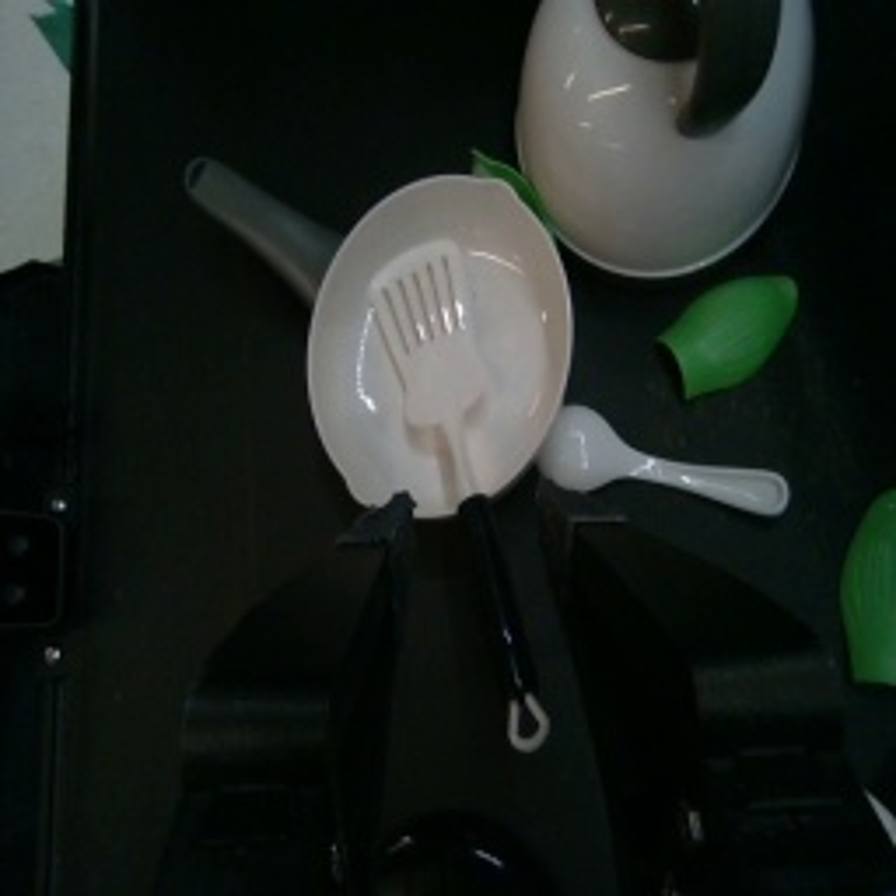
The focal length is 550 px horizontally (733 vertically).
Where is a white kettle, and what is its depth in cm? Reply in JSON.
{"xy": [666, 124], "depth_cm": 20.4}
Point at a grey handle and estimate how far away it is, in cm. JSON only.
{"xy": [250, 211], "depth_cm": 28.5}
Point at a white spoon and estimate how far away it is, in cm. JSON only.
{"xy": [586, 449], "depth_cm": 24.0}
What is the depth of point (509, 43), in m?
0.308
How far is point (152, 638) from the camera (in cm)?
27.7
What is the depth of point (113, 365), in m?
0.318
